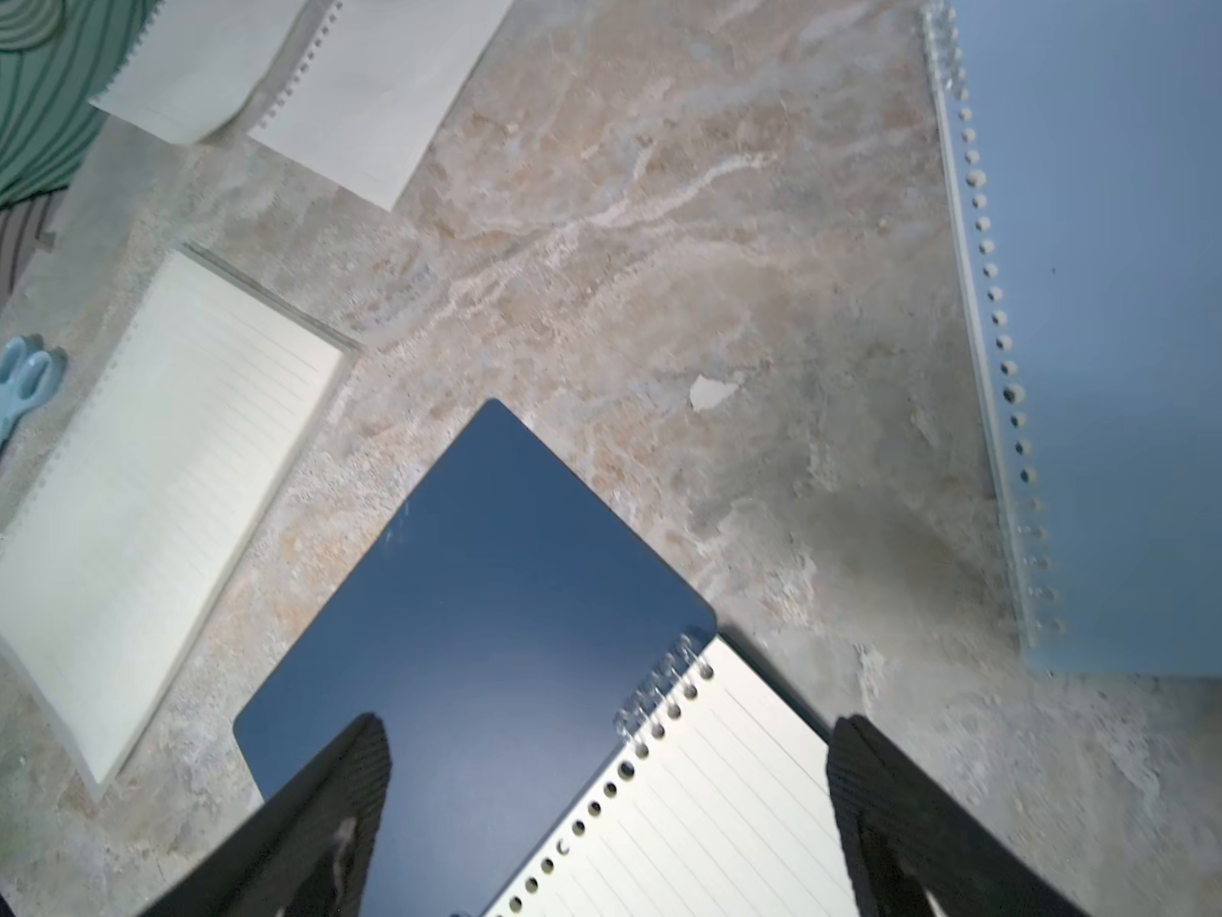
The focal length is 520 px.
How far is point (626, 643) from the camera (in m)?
0.22
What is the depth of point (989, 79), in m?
0.22
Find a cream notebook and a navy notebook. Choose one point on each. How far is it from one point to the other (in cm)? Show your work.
Cream notebook: at (140, 510), depth ≈ 31.4 cm
Navy notebook: at (492, 632), depth ≈ 23.4 cm
Offset across the image ≈ 23.5 cm
Depth offset = 31.4 - 23.4 = 8.0 cm
Distance = √(offset across the image² + depth offset²) = √(23.5² + 8.0²) = 24.8 cm
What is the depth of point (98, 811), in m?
0.28
